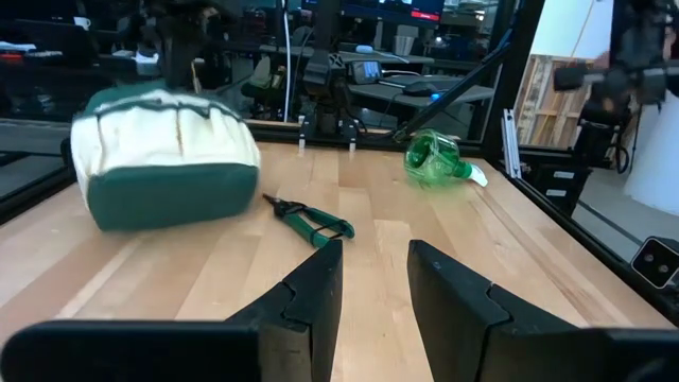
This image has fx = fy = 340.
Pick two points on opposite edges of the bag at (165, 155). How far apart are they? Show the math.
Actual size: about 17.8 cm
Edge pixels: (153, 80), (177, 224)
Size in the image = sqrt((177 - 153)^2 + (224 - 80)^2) = 146 px
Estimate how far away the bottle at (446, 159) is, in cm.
59.7
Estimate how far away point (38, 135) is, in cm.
283.6
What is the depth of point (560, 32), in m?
3.017
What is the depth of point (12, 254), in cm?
34.2
